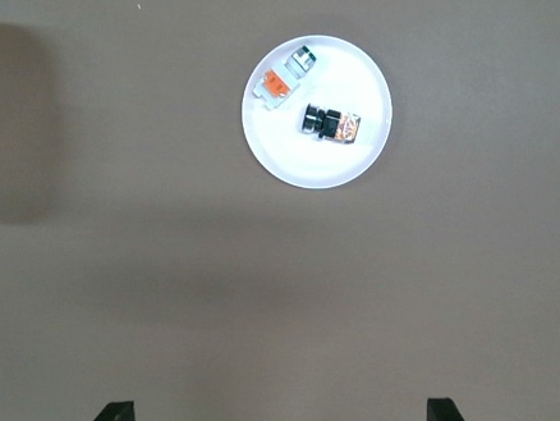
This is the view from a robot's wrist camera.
<question>Before I do anything, I need to know how wide the white plate at pixel (345, 82) is.</question>
<answer>approx. 18.5 cm</answer>
<question>Camera-to-white plate at pixel (345, 82) range?</question>
<answer>approx. 61.1 cm</answer>
